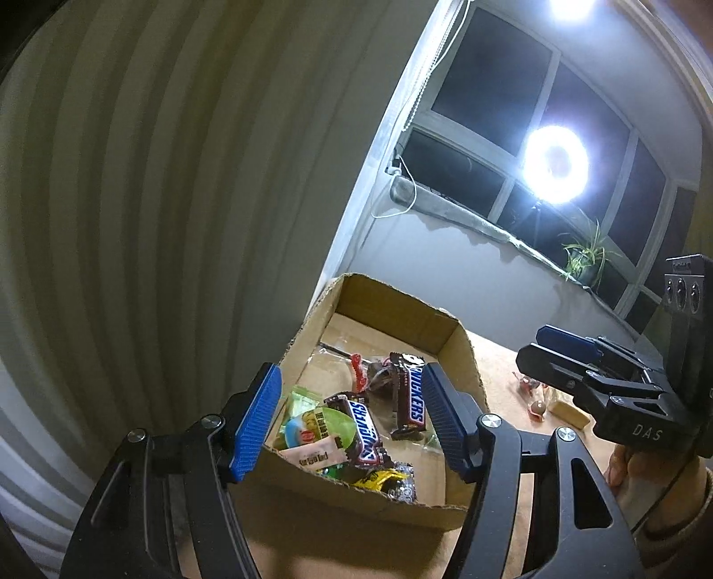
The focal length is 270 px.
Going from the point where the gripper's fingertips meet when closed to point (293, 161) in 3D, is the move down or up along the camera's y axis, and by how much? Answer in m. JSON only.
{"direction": "up", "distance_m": 0.125}

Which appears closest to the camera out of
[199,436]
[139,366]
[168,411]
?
[199,436]

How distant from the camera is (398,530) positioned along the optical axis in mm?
143

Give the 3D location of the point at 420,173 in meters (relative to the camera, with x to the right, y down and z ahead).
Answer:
(0.407, -0.722, 1.448)

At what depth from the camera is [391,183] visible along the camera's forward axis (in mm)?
762

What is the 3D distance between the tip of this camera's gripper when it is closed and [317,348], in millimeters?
164

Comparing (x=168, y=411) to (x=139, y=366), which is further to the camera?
(x=168, y=411)

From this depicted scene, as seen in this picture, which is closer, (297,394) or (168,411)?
(297,394)

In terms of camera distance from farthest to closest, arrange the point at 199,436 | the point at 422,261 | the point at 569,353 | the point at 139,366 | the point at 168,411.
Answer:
1. the point at 422,261
2. the point at 168,411
3. the point at 139,366
4. the point at 569,353
5. the point at 199,436

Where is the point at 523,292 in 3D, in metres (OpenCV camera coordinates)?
(0.625, -0.015, 0.852)

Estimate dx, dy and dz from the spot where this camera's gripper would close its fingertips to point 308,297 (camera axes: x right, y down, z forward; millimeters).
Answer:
(-32, -34, 76)

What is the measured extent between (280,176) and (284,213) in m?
0.027

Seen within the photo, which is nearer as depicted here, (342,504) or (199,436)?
(199,436)

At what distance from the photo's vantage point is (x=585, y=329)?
0.878 metres

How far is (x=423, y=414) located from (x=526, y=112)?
1830mm

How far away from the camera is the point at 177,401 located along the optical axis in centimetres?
29.9

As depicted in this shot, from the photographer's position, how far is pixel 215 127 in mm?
160

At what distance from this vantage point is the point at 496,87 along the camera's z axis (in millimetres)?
1100

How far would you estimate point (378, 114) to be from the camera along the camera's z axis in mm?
144

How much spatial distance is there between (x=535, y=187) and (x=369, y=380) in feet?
3.152

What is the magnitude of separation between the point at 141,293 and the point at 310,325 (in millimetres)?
151

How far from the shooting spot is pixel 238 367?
0.259 meters

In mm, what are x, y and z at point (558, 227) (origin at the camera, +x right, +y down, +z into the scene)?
(835, -280, 846)

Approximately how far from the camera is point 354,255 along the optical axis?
0.878 metres

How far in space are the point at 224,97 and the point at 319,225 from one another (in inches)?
5.08

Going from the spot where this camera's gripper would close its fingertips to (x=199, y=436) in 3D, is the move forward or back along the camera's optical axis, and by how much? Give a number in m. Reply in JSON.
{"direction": "back", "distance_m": 0.065}

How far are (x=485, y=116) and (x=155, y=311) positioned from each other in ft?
5.734
